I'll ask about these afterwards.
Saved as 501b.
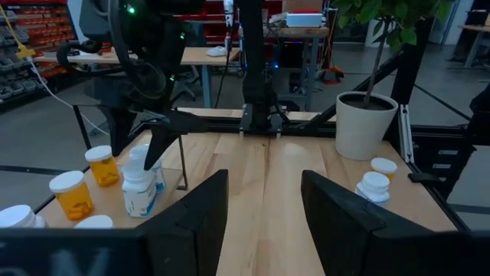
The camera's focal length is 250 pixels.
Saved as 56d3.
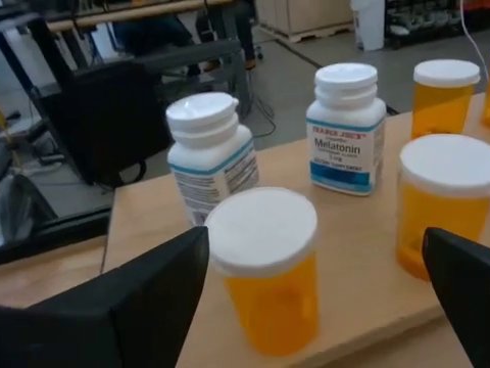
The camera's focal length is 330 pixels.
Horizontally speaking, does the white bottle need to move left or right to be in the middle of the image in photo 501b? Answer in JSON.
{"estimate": "right"}
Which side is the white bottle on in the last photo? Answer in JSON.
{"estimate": "right"}
